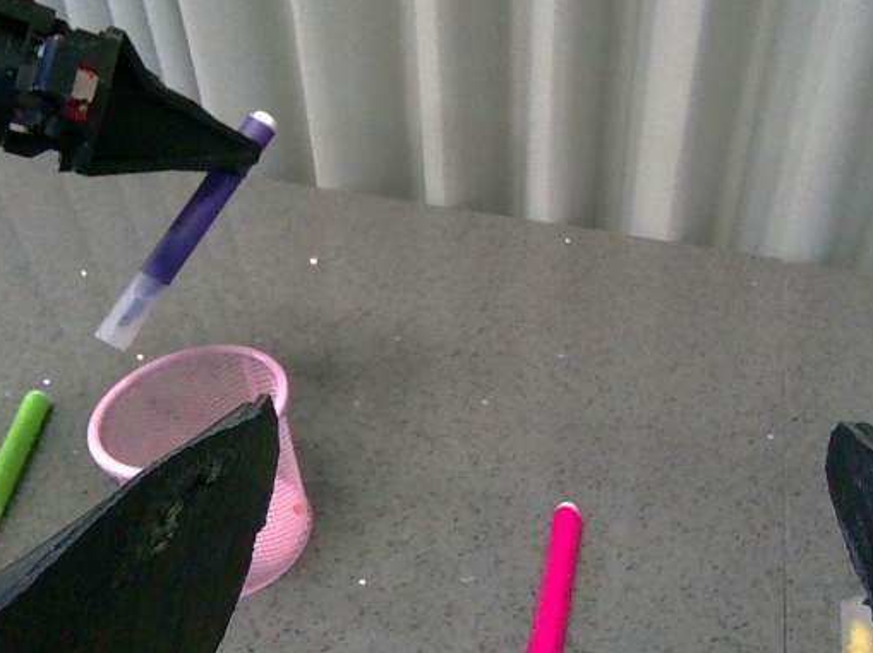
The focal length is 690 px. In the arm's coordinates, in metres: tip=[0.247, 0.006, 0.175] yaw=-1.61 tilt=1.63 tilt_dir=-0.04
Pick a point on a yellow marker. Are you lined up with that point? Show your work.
Yellow marker: at (854, 640)
Going straight down, the gripper lands: below the image
Error right in the image ≈ 0.153 m
Error up in the image ≈ 0.131 m
Image right, in the arm's axes = (cos(yaw), sin(yaw)) = (cos(-1.61), sin(-1.61)) = (-0.039, -0.999)
Image up, in the arm's axes = (-sin(yaw), cos(yaw)) = (0.999, -0.039)
Move = error right × image right + error up × image up = 0.153 × (-0.039, -0.999) + 0.131 × (0.999, -0.039) = (0.125, -0.158) m
Goal = tip + move = (0.247, 0.006) + (0.125, -0.158) = (0.372, -0.152) m
Distance to move = √(0.125² + (-0.158)²) = 0.201 m
Lined up (within 0.02 m)? 0.201 ≥ 0.02, so no
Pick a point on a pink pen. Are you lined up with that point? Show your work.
Pink pen: at (551, 623)
Going straight down, the gripper lands: below the image
Error right in the image ≈ 0.010 m
Error up in the image ≈ 0.138 m
Image right, in the arm's axes = (cos(yaw), sin(yaw)) = (cos(-1.61), sin(-1.61)) = (-0.039, -0.999)
Image up, in the arm's axes = (-sin(yaw), cos(yaw)) = (0.999, -0.039)
Move = error right × image right + error up × image up = 0.010 × (-0.039, -0.999) + 0.138 × (0.999, -0.039) = (0.137, -0.015) m
Goal = tip + move = (0.247, 0.006) + (0.137, -0.015) = (0.384, -0.009) m
Distance to move = √(0.137² + (-0.015)²) = 0.138 m
Lined up (within 0.02 m)? 0.138 ≥ 0.02, so no
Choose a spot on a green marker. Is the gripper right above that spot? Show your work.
Green marker: at (6, 470)
Going straight down, the gripper lands: below the image
Error right in the image ≈ -0.313 m
Error up in the image ≈ 0.234 m
Image right, in the arm's axes = (cos(yaw), sin(yaw)) = (cos(-1.61), sin(-1.61)) = (-0.039, -0.999)
Image up, in the arm's axes = (-sin(yaw), cos(yaw)) = (0.999, -0.039)
Move = error right × image right + error up × image up = -0.313 × (-0.039, -0.999) + 0.234 × (0.999, -0.039) = (0.246, 0.304) m
Goal = tip + move = (0.247, 0.006) + (0.246, 0.304) = (0.493, 0.310) m
Distance to move = √(0.246² + 0.304²) = 0.391 m
Lined up (within 0.02 m)? 0.391 ≥ 0.02, so no
